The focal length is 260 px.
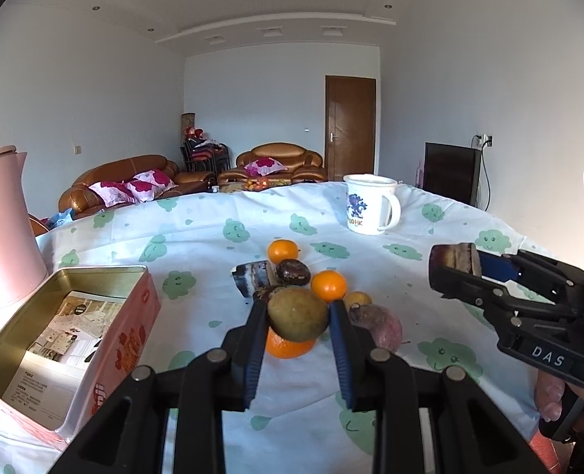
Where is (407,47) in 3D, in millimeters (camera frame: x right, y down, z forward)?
(1395, -2347, 2221)

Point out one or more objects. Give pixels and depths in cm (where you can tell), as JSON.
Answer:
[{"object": "tin", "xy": [35, 304]}, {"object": "green fruit", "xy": [298, 313], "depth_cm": 10.5}]

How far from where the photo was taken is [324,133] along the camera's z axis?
4072mm

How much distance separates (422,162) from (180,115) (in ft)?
13.284

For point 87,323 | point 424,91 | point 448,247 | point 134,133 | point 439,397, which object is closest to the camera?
point 439,397

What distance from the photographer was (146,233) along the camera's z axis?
38.7cm

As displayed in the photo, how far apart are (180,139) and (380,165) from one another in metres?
3.585

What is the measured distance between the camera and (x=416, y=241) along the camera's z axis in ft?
1.328

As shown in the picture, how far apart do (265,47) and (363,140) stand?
2469 mm

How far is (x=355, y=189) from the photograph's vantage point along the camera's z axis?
1.375 ft

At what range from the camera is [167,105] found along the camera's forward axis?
11.471 ft

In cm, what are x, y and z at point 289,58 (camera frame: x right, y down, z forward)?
(-5.7, -311.0, 362.3)

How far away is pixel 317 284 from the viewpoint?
0.252 metres

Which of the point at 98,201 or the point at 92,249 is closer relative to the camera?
the point at 92,249

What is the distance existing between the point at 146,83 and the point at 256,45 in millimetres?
2029

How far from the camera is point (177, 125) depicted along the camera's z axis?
3891mm

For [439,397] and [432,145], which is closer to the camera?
[439,397]

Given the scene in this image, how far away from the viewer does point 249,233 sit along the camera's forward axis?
1.443 feet
